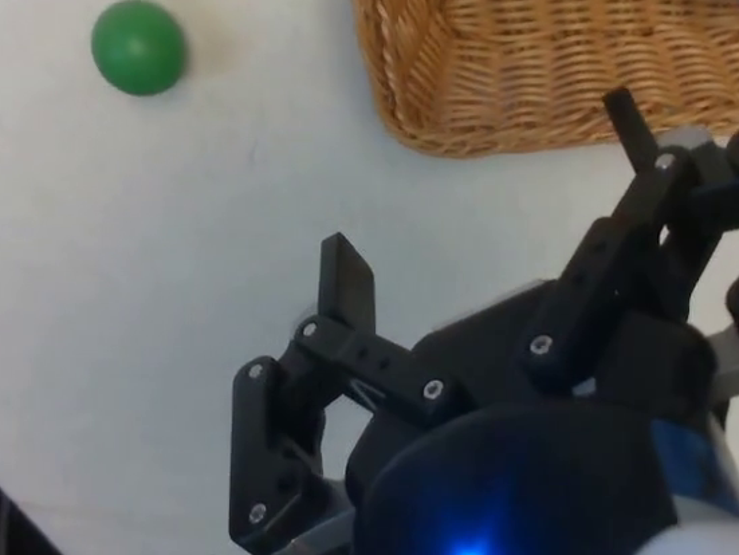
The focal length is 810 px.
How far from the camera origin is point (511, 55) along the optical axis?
395 mm

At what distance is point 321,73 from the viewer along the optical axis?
0.42m

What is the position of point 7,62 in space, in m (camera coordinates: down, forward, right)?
(-0.111, 0.428, -0.186)

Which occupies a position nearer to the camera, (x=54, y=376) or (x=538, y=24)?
(x=538, y=24)

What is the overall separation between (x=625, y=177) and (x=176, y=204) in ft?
0.83

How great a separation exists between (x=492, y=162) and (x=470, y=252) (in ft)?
0.20

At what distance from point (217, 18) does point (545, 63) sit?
0.16 metres

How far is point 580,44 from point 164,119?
0.715 ft

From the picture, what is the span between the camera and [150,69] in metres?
0.39

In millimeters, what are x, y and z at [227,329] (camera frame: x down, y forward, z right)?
(34, 532, -93)

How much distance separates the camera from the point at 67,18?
412mm

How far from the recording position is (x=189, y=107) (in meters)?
0.44

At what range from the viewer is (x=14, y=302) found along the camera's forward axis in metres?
0.53

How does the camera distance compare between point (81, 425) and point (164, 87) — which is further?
point (81, 425)

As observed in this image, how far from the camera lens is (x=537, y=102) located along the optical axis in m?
0.38

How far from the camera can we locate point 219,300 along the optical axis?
1.701 ft

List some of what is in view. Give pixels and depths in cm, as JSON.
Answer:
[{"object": "green ball", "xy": [140, 47], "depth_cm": 37.9}]

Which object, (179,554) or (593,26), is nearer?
(593,26)
